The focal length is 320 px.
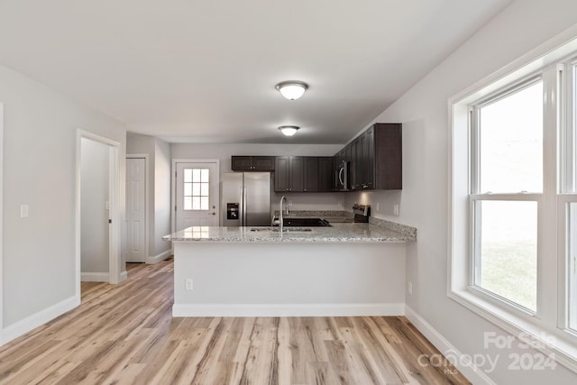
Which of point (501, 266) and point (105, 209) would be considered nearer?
point (501, 266)

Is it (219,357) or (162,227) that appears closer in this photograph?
(219,357)

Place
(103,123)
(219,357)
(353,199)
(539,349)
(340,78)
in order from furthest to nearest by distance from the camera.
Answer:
(353,199) → (103,123) → (340,78) → (219,357) → (539,349)

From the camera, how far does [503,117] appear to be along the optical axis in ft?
7.13

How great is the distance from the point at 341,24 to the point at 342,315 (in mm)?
2767

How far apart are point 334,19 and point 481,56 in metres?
1.02

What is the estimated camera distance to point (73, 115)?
12.3 ft

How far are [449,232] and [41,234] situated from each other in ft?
12.5

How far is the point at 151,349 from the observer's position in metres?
2.71

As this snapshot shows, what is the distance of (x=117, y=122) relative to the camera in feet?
15.5

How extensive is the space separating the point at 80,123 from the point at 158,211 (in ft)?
8.71

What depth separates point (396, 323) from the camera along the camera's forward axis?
10.8 feet

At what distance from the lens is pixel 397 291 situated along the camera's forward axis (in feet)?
11.5

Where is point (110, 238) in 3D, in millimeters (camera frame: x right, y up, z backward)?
(-2609, -674, -4746)

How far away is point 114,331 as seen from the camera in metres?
3.09

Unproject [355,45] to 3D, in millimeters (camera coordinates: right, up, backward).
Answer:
(499, 1092, -2408)

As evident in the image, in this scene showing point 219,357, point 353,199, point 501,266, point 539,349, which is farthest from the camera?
point 353,199

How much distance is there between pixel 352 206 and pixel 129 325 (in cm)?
430

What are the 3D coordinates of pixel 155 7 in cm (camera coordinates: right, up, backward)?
(-78, 109, -191)

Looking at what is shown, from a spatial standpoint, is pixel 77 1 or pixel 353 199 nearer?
pixel 77 1

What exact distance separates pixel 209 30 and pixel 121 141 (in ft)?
10.9

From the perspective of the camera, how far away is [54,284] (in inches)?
135

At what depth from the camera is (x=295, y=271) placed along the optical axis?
11.5ft
